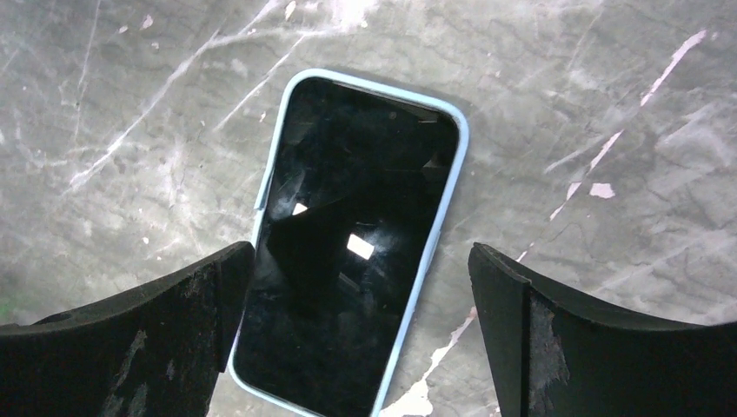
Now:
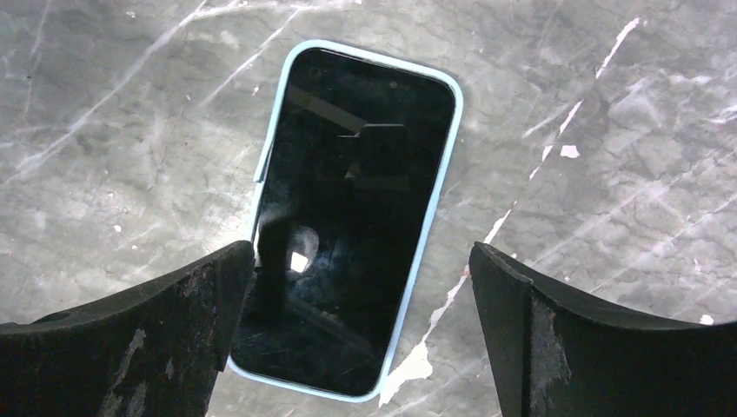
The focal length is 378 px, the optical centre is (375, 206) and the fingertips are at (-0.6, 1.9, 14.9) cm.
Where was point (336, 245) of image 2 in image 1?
[332, 273]
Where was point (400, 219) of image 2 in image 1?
[397, 253]
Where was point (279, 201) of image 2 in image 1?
[279, 226]
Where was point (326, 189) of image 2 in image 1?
[322, 218]
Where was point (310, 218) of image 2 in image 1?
[308, 243]
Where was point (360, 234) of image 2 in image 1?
[356, 264]
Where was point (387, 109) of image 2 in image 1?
[385, 141]
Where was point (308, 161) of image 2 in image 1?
[305, 190]
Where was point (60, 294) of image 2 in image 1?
[103, 293]
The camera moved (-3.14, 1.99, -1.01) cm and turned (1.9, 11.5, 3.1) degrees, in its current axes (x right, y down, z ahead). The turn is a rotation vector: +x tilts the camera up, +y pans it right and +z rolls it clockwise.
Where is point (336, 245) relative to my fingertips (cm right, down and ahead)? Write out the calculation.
Same point in image 1: (332, 273)
Lens distortion: small
Without the rotation = (332, 273) rotated by (-1.9, -11.5, -3.1) degrees = (256, 294)
Disparity in x = 256 - 336 = -80 px
Pixels from centre = 256 - 375 = -119 px
Depth = (focal length × move right - pixels from centre × move ahead) / disparity = (378 × (-3.14) - (-119) × (-1.01)) / (-80) = (-1186.92 - 120.19) / (-80) = -1307.11 / (-80) = 16.3 cm
Right of the camera = (x - centre x) × depth / focal length = (336 - 375) × 16.3 / 378 = -1.7 cm
Down from the camera = (y - centre y) × depth / focal length = (245 - 206) × 16.3 / 378 = 1.7 cm
Offset = (right, down, depth) - fingertips = (-1.7, 1.7, 16.3) - (-0.6, 1.9, 14.9) = (-1.1, -0.2, 1.4) cm
Between the fingers? maybe
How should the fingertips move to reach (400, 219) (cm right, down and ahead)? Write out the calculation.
Same point in image 1: (397, 253)
Lens distortion: small
Without the rotation = (397, 253) rotated by (-1.9, -11.5, -3.1) degrees = (324, 267)
Disparity in x = 324 - 400 = -76 px
Pixels from centre = 324 - 375 = -51 px
Depth = (focal length × move right - pixels from centre × move ahead) / disparity = (378 × (-3.14) - (-51) × (-1.01)) / (-76) = (-1186.92 - 51.51) / (-76) = -1238.43 / (-76) = 16.3 cm
Right of the camera = (x - centre x) × depth / focal length = (400 - 375) × 16.3 / 378 = 1.1 cm
Down from the camera = (y - centre y) × depth / focal length = (219 - 206) × 16.3 / 378 = 0.6 cm
Offset = (right, down, depth) - fingertips = (1.1, 0.6, 16.3) - (-0.6, 1.9, 14.9) = (1.7, -1.3, 1.4) cm
Between the fingers? no
